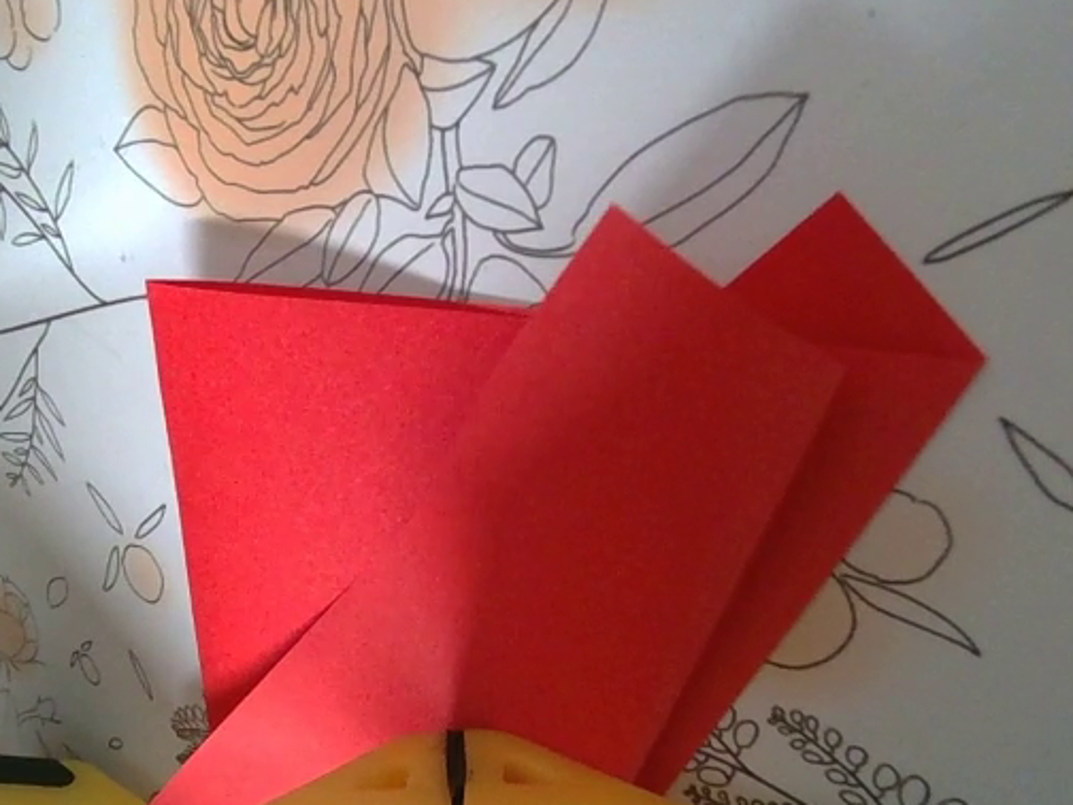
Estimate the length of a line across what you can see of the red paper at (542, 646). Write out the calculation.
Actual size: about 3.2 cm
Opposite edges: (396, 533), (655, 734)
Apparent size = sqrt((655 - 396)^2 + (734 - 533)^2) = 328 px
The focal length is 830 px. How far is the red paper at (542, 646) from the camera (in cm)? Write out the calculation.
Depth = focal length * actual size / apparent size = 830 * 3.2 / 328 = 8.1 cm
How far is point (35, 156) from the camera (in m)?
0.112
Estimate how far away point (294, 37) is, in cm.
8.3
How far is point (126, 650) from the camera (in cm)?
13.0
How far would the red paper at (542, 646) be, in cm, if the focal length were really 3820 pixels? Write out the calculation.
Depth = focal length * actual size / apparent size = 3820 * 3.2 / 328 = 37.3 cm
